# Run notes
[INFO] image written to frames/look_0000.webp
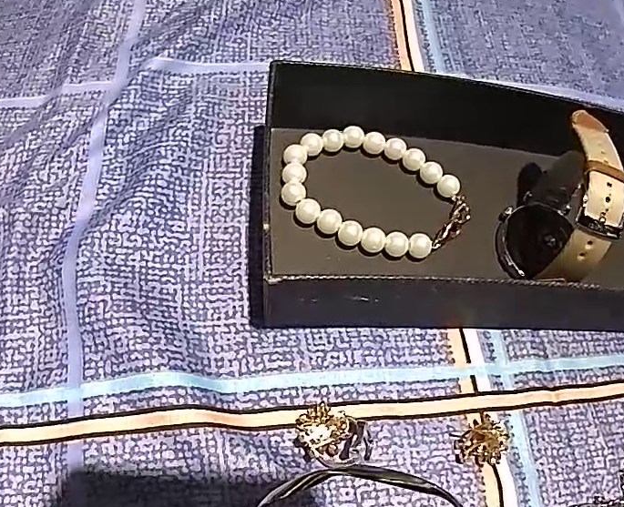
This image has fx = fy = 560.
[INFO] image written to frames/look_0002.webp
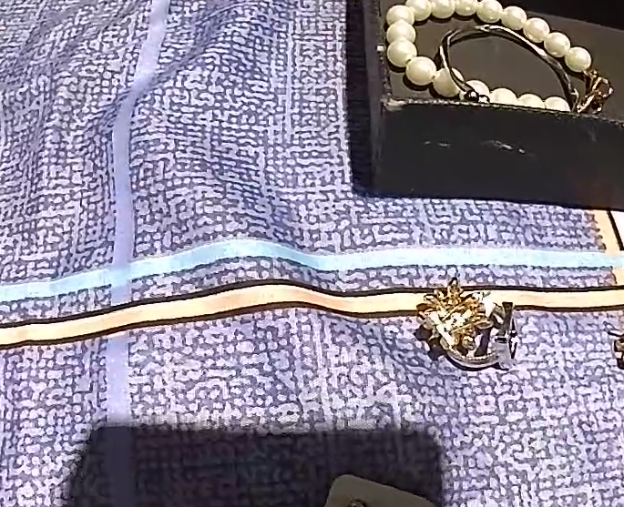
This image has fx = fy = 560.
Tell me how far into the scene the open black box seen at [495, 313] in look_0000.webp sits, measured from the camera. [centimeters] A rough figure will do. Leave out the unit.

20

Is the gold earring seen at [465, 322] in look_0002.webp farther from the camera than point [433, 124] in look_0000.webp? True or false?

false

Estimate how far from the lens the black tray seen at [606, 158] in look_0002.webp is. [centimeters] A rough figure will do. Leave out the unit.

14

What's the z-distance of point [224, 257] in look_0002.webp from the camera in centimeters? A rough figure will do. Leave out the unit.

15

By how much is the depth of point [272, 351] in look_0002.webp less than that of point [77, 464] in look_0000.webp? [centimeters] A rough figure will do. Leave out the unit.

3

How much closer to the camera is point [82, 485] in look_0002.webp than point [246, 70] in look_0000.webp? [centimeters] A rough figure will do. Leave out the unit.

14

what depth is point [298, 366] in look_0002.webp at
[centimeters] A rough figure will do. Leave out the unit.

14

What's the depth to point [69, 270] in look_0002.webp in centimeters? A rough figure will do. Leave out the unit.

15

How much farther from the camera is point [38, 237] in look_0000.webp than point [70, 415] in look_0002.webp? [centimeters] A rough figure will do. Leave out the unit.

8

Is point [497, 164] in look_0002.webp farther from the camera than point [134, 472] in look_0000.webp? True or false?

false

